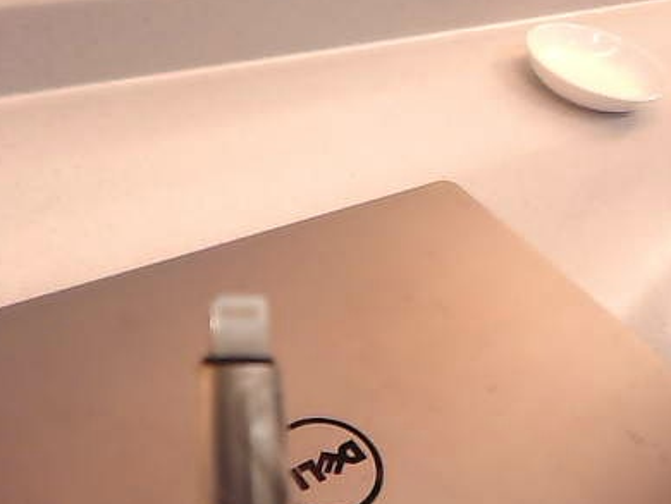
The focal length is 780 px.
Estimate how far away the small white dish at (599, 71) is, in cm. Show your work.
Actual span ≈ 9.8 cm
Edges: (526, 46), (662, 91)
Apparent span = √((662 − 526)² + (91 − 46)²) = 143 px
Depth = focal length × actual span ÷ apparent span = 780 × 9.8 ÷ 143 = 53.5 cm
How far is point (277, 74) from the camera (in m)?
0.480
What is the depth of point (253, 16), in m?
0.464
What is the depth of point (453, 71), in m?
0.530
